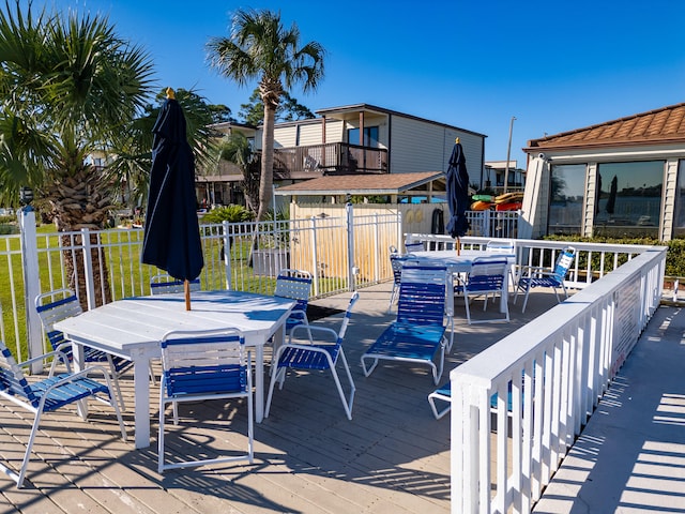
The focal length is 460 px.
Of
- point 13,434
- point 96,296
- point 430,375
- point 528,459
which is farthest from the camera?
point 96,296

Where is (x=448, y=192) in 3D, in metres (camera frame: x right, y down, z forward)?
(1.79, -1.09, 7.65)

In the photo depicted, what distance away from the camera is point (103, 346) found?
330 cm

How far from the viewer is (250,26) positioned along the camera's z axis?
15305mm

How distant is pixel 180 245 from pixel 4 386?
1564mm

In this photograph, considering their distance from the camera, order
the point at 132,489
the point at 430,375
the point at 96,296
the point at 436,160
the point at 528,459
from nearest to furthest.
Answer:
1. the point at 528,459
2. the point at 132,489
3. the point at 430,375
4. the point at 96,296
5. the point at 436,160

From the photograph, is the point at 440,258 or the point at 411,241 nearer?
the point at 440,258

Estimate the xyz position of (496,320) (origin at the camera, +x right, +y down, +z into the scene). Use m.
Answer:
(2.24, 0.93, 6.64)

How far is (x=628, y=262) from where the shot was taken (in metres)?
5.26

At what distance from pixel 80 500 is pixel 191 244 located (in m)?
2.02

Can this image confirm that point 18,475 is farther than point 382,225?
No

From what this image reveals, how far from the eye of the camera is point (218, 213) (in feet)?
51.4

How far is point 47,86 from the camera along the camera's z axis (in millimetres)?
4941

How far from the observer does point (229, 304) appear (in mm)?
4398

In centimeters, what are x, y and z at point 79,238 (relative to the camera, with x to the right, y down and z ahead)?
(-379, -27, 656)

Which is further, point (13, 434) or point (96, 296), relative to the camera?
point (96, 296)

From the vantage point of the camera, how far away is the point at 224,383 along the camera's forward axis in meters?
3.08

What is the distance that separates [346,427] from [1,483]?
2.30 metres

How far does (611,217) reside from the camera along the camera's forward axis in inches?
423

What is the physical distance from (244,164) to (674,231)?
18773 mm

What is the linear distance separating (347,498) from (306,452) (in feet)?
1.96

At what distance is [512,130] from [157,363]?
34.1m

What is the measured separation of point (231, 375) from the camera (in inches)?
122
